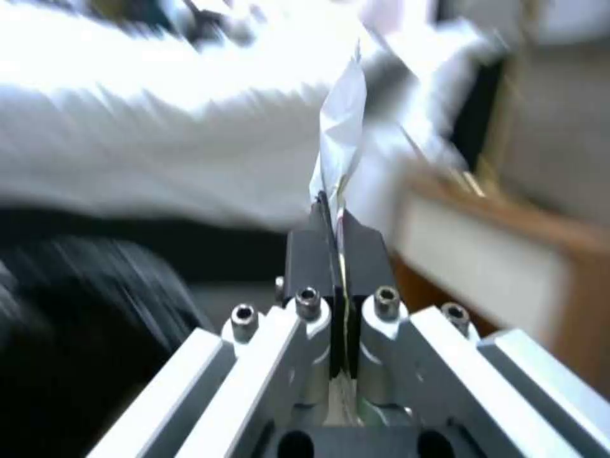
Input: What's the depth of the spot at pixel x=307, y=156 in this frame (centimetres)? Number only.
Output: 65.8
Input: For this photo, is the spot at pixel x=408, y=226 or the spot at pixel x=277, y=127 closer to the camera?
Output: spot at pixel x=277, y=127
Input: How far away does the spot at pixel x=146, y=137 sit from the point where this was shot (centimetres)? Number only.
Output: 49.4
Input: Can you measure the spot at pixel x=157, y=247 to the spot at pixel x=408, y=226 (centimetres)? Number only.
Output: 59.3
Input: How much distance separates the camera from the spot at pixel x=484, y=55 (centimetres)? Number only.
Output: 84.2
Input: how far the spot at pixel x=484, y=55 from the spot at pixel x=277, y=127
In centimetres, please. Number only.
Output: 63.1
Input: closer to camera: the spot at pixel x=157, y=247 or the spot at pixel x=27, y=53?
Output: spot at pixel x=27, y=53
